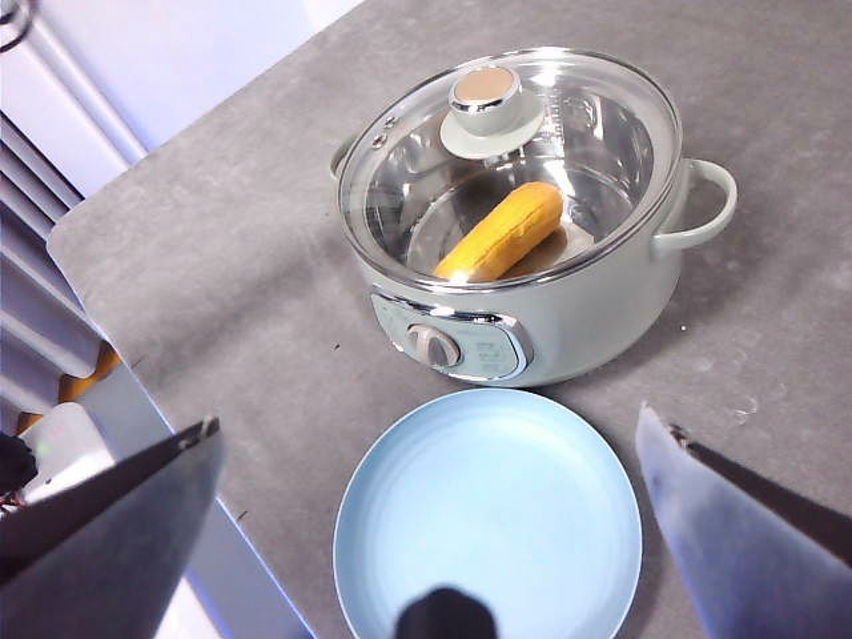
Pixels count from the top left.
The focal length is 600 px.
<question>If the lid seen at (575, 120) were slid sideways to the farther side edge of the photo, which edge would it reach, left or right?</question>
<answer>left</answer>
<question>If the knob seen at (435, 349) is towed to the right on screen, is it being pulled toward the lid?</question>
<answer>yes</answer>
<question>With y measured upward from the image's bottom edge, is the y of the knob greater than the y of the lid?</question>
<answer>no</answer>
